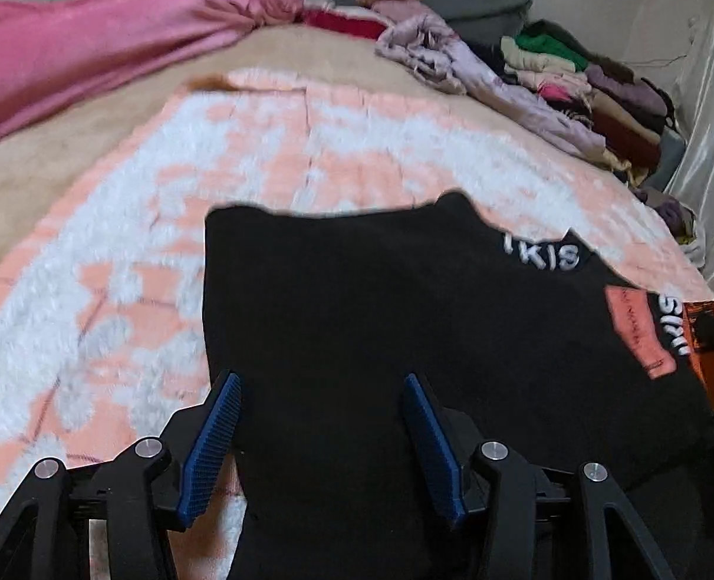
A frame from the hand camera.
What depth does the camera see the spot at (433, 297) at? Round it.
17 cm
What depth does the camera see the spot at (426, 513) at? Round it.
10 cm
What depth does the camera see the spot at (517, 12) at? Round it.
146 cm
What depth does the camera see the spot at (288, 424) at? Round it.
11 cm
What depth does the camera see the spot at (161, 349) at? Round it.
13 cm
What depth does the camera see the spot at (163, 384) at? Round it.
12 cm
Camera distance of the spot at (127, 230)? Round it.
17 cm
